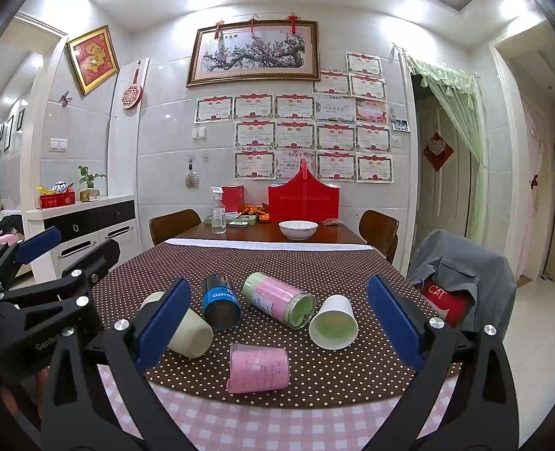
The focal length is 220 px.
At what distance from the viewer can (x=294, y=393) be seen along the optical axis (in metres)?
0.215

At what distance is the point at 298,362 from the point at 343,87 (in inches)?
62.42

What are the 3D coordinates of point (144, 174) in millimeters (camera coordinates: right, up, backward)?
(-1030, 380, -1462)

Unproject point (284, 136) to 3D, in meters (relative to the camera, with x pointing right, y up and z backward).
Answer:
(0.047, 0.585, -1.372)

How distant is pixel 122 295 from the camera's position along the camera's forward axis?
1.329ft

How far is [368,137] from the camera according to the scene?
1343 mm

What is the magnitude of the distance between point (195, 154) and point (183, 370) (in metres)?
1.439

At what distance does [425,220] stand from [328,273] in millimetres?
2199

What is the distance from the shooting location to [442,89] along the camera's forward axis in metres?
1.170

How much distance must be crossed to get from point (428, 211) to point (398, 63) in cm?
160.7

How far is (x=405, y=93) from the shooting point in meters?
1.244

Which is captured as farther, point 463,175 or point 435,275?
point 463,175

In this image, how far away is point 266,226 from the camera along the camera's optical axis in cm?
117.2

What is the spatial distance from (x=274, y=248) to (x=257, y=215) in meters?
0.571

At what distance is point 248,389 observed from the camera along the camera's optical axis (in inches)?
7.80

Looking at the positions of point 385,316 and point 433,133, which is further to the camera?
point 433,133

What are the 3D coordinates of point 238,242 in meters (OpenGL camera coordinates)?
(-0.149, -0.064, -0.844)

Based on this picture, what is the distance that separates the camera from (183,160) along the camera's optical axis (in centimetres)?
143.0

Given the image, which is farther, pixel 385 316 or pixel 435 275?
pixel 435 275

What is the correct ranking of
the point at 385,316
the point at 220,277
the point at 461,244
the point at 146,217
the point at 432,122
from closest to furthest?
the point at 385,316 < the point at 220,277 < the point at 461,244 < the point at 146,217 < the point at 432,122

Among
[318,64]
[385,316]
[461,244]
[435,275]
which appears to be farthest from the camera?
[318,64]

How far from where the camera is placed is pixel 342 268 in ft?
2.008

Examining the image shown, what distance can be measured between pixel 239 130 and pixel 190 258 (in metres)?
1.023
